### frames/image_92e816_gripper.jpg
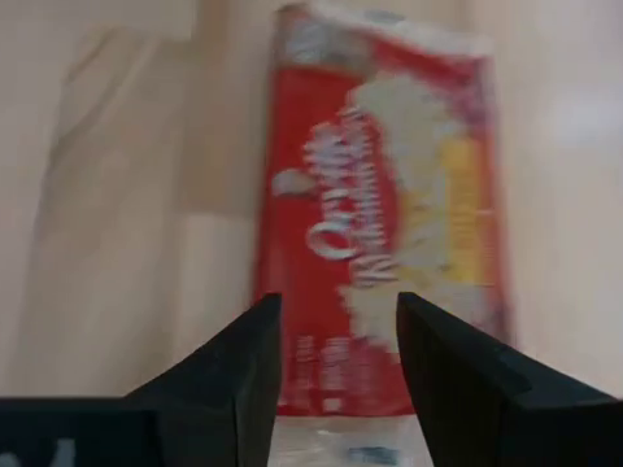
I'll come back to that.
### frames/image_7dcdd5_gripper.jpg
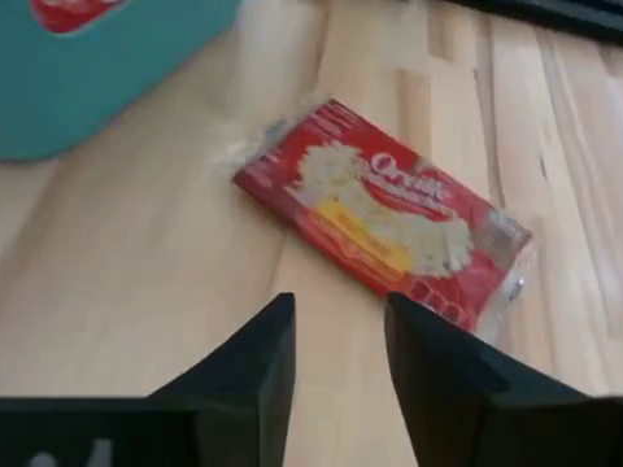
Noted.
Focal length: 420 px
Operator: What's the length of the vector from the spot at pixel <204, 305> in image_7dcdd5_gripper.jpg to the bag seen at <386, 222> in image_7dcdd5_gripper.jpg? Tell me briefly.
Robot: It's about 4.4 in.
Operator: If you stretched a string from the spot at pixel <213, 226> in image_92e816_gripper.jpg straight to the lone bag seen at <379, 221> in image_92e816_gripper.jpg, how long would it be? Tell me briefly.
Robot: The distance is about 2.5 in.
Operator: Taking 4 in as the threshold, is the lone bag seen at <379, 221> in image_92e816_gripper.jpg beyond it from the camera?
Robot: yes
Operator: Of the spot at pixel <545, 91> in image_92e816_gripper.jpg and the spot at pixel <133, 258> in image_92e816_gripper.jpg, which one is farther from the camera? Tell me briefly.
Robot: The spot at pixel <545, 91> in image_92e816_gripper.jpg lies farther out.
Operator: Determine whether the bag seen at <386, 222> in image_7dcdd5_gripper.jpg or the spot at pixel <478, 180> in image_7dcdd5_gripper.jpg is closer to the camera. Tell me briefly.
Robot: Should be the bag seen at <386, 222> in image_7dcdd5_gripper.jpg.
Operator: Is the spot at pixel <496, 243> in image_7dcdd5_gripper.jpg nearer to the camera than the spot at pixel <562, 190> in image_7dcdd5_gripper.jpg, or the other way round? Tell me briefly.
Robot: The spot at pixel <496, 243> in image_7dcdd5_gripper.jpg is closer.
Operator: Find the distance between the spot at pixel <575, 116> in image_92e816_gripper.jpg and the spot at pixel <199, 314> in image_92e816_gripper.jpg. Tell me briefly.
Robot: About 8.3 in.
